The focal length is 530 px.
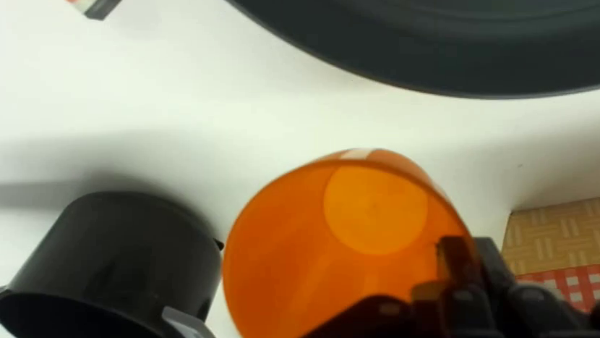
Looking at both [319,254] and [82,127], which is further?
[82,127]

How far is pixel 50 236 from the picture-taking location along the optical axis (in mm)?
317

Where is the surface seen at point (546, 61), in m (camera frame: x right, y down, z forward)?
(0.084, -0.037, 0.176)

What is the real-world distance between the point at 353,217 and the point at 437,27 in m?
0.08

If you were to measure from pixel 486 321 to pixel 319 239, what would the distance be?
10.7 centimetres

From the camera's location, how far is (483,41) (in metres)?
0.18

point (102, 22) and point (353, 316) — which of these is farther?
point (102, 22)

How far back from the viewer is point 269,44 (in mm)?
252

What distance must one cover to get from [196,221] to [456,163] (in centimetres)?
17.1

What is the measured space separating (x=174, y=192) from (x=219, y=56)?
0.11 meters

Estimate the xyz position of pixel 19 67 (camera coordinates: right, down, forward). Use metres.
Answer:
(-0.137, -0.049, 0.286)

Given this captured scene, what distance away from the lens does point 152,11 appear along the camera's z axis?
0.25 metres

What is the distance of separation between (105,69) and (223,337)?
0.926 feet

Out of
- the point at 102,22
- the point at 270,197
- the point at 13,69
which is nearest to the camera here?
the point at 270,197

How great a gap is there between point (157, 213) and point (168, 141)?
51mm

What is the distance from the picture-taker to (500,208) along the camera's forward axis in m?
0.30

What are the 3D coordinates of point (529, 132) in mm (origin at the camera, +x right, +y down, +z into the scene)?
(118, -19, 262)

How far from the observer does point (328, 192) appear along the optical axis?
20.8 centimetres

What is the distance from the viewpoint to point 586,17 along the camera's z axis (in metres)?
0.18

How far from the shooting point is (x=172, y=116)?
0.29 m

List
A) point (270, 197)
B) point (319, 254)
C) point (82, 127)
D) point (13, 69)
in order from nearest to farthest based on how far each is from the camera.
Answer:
point (270, 197), point (319, 254), point (13, 69), point (82, 127)

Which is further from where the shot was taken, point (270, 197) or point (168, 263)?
point (168, 263)

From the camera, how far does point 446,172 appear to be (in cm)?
29.1
